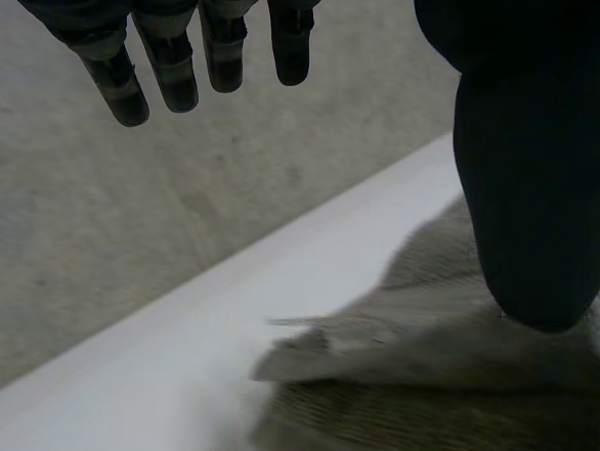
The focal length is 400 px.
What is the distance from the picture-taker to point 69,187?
0.561 m

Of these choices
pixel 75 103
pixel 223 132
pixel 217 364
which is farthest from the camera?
pixel 223 132

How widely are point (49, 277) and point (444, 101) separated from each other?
2.752ft

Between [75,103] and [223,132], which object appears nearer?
[75,103]

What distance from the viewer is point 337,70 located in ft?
2.531

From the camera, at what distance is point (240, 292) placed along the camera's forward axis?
489mm

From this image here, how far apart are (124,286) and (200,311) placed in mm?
176

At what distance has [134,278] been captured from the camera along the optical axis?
600 millimetres

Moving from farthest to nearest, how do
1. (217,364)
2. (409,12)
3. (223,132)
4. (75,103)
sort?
(409,12), (223,132), (75,103), (217,364)

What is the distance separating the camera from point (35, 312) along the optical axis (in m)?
0.540

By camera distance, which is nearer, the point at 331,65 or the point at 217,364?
the point at 217,364

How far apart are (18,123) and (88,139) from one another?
82 millimetres

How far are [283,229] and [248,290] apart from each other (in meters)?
0.233

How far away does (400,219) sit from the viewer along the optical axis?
0.500m

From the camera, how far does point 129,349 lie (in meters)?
0.466

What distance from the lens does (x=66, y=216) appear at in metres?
0.558

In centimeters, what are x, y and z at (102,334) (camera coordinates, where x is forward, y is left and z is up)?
(55.8, 27.5, -15.3)

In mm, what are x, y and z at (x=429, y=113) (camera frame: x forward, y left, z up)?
(888, -286, 247)

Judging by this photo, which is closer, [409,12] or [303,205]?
[303,205]

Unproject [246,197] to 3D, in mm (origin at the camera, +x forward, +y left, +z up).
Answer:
(684, 91, 47)

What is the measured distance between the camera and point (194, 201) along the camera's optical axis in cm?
64.3

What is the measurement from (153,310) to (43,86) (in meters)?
0.337

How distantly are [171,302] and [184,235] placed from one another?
0.115 meters
